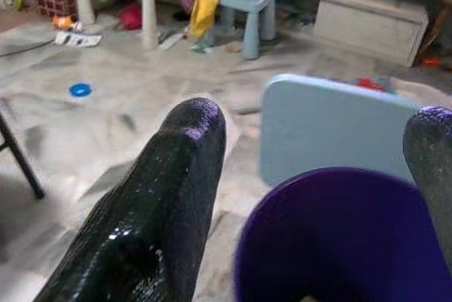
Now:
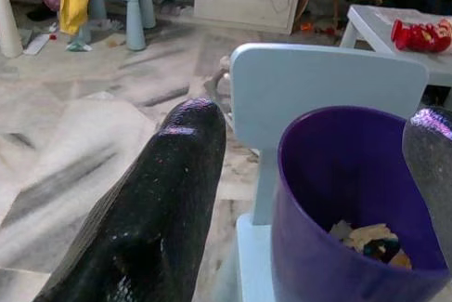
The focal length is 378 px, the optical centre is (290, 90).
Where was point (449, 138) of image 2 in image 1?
on the gripper
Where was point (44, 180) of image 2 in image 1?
[130, 162]
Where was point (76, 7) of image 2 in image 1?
[203, 13]
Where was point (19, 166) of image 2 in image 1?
[118, 145]
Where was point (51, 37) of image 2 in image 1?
[183, 37]
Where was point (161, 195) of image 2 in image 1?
on the gripper
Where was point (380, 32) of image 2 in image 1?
out of view
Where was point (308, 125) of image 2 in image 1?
[316, 182]
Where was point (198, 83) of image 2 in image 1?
hidden
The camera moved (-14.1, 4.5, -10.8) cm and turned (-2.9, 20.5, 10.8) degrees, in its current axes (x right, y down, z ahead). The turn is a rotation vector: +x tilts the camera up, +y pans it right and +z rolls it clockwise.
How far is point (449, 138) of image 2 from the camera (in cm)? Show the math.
Same point in image 1: it moves with the camera, so can't triangulate
Depth ≈ 8.1 cm
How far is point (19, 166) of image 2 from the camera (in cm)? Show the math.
Same point in image 1: (118, 145)
Lens distortion: small
Without the rotation = (118, 145) rotated by (2.9, -20.5, -10.8) degrees = (-66, 192)
Disparity in x = -66 - 19 = -85 px
Pixels from centre = -66 - 290 = -356 px
Depth = (focal length · move right - pixels from centre · move ahead) / disparity = (378 · (-14.1) - (-356) · (-10.8)) / (-85) = (-5329.8 - 3844.8) / (-85) = -9174.6 / (-85) = 107.9 cm
